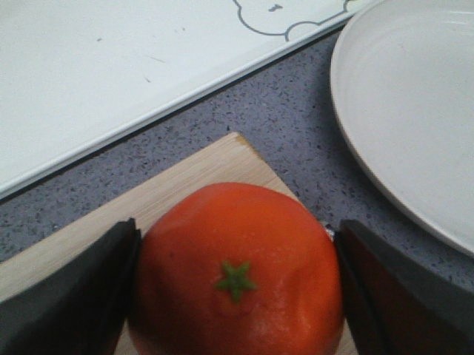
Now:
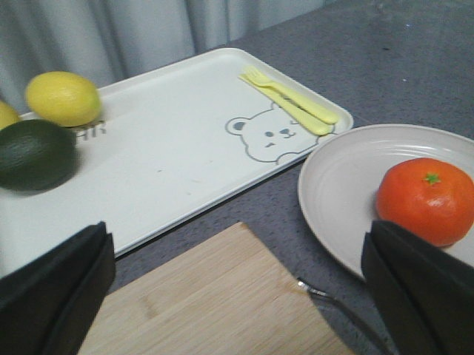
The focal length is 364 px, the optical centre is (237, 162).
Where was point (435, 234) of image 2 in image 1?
out of view
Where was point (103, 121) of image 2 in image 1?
out of view
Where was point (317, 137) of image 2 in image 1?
[345, 1]
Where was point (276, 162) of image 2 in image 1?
[285, 36]
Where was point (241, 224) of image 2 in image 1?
[236, 137]
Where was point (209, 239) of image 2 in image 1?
[185, 161]
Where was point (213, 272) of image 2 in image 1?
hidden
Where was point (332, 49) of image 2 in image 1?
out of view
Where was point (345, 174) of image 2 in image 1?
[389, 61]
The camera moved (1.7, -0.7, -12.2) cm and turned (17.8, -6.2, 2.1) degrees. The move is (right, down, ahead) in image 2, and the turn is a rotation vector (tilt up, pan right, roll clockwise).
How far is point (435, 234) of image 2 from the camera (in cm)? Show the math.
Same point in image 1: out of view, so can't triangulate
Depth ≈ 26.4 cm
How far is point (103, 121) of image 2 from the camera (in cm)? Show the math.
Same point in image 1: out of view, so can't triangulate
Depth ≈ 43.9 cm
